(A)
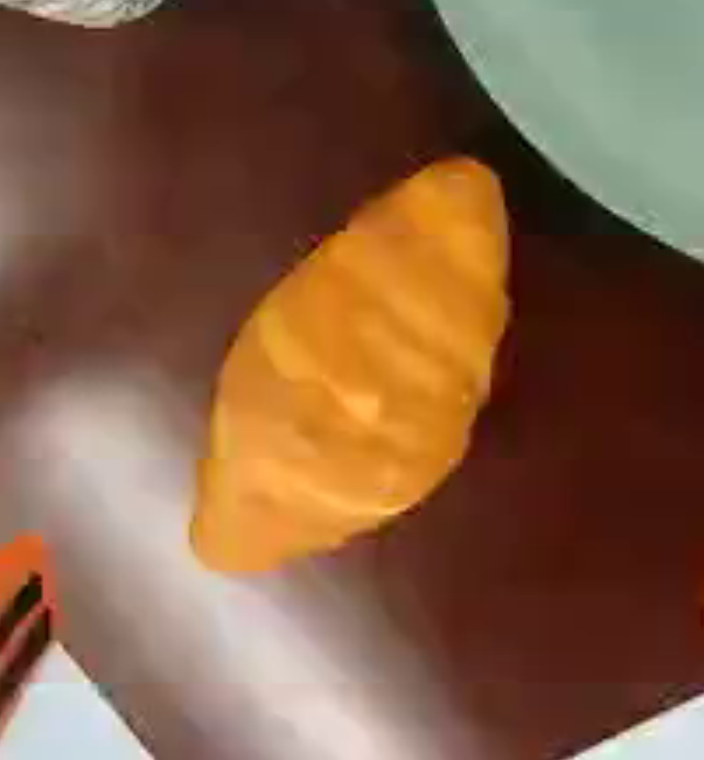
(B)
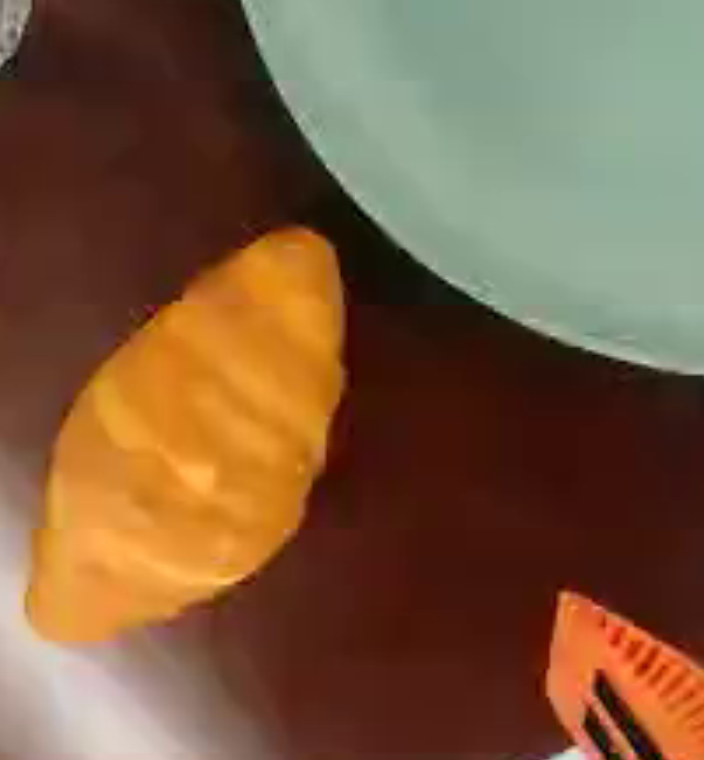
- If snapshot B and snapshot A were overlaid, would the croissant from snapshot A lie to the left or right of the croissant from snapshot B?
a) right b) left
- a
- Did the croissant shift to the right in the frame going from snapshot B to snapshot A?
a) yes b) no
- a
